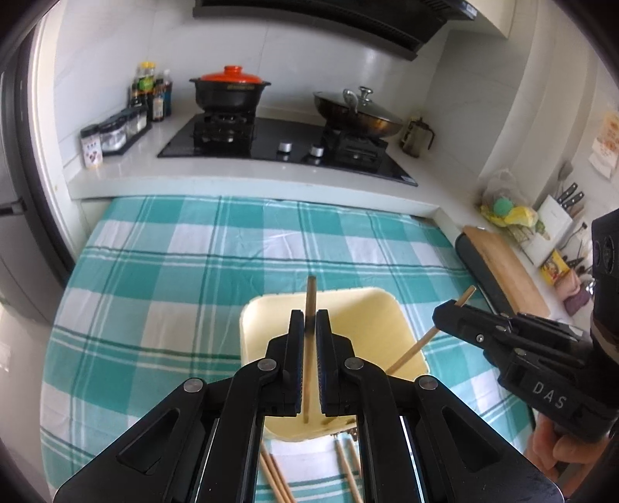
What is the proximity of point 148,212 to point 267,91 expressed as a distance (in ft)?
2.340

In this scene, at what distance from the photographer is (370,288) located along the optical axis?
245 mm

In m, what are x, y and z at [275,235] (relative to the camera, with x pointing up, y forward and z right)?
(0.039, 0.450, -0.061)

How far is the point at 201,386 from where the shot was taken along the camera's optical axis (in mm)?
65

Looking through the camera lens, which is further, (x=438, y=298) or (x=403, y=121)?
(x=403, y=121)

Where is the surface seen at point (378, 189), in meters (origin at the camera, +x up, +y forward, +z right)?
(0.171, 0.579, 0.182)

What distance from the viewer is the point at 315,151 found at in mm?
599

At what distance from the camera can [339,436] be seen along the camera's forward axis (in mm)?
230

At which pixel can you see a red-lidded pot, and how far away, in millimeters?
[230, 86], 494 millimeters

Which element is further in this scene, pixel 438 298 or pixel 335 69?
pixel 335 69

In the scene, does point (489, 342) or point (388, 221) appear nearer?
point (489, 342)

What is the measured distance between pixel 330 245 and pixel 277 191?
0.550ft

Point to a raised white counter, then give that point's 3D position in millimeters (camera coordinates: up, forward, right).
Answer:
(270, 177), at (169, 492, -80)

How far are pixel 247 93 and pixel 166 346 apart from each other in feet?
2.077

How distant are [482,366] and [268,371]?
46.8cm

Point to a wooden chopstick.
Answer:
(311, 293)

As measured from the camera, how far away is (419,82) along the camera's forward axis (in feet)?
2.669

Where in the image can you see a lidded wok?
(357,110)

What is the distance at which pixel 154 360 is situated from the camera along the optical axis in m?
0.239

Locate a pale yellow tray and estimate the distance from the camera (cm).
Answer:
(371, 317), 24.7 cm

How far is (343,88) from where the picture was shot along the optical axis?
0.825 metres

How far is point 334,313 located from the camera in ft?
0.806

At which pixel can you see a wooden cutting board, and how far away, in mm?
(506, 267), 456 mm
